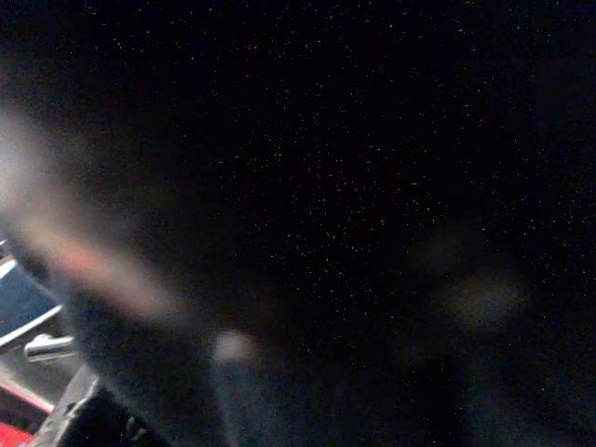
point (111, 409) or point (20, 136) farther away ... Point (20, 136).
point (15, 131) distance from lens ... 8.6 cm.
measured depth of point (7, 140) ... 8.7 cm.
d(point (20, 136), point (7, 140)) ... 0.3 cm.
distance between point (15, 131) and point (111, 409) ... 6.5 cm.
